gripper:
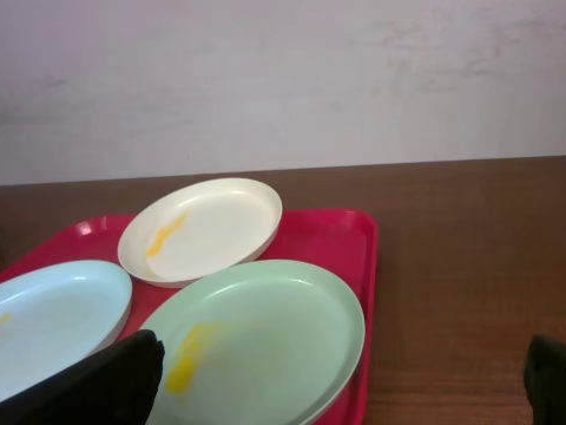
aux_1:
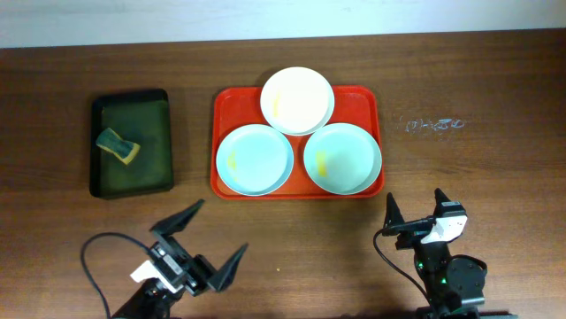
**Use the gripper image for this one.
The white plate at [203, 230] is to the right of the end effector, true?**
no

